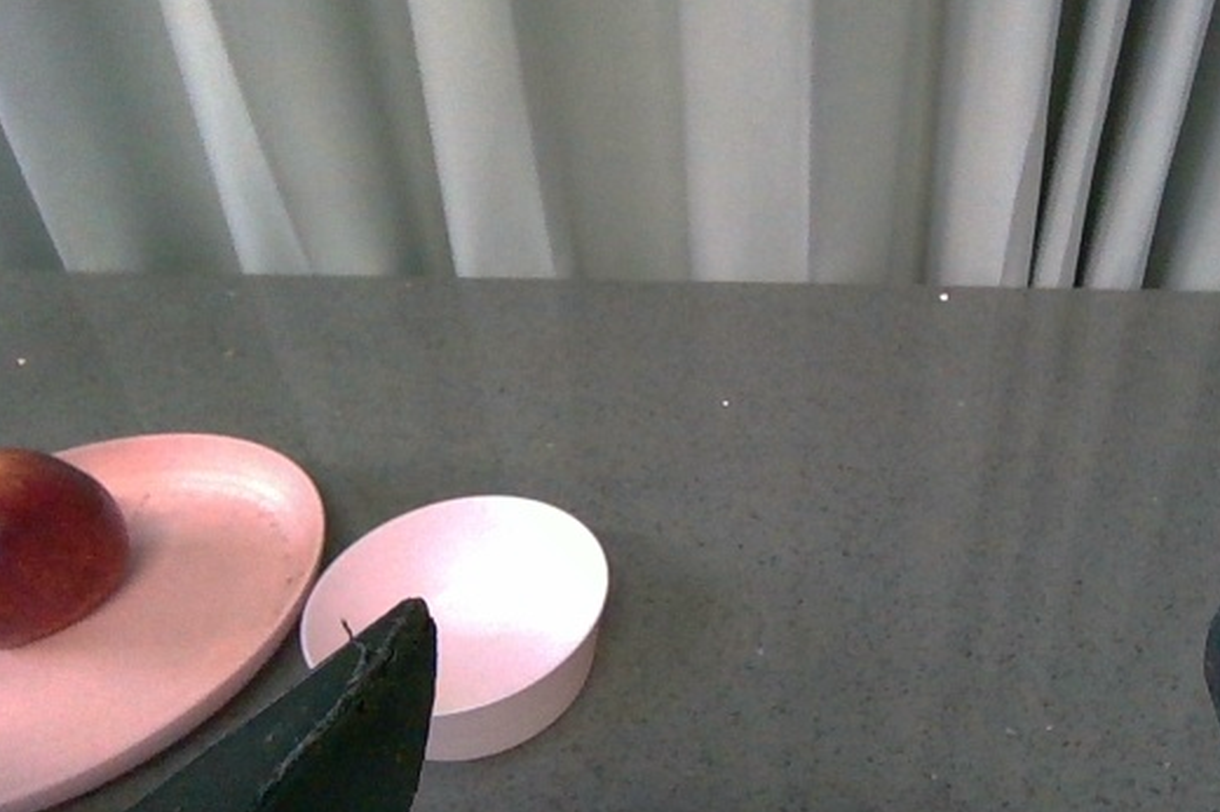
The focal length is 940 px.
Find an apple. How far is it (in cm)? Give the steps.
Pixel: (48, 543)
Endpoints: (62, 461), (62, 630)
Size in pixels = 630 - 461 = 169 px
Physical size: about 7.5 cm
Depth = focal length * physical size / size in pixels = 940 * 7.5 / 169 = 41.7 cm
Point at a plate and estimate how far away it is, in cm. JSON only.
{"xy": [202, 569], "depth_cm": 45.3}
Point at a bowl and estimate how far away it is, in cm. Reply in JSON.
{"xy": [465, 620], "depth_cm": 42.2}
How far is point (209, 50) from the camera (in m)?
0.639
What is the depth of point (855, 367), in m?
0.623
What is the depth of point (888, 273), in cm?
72.7
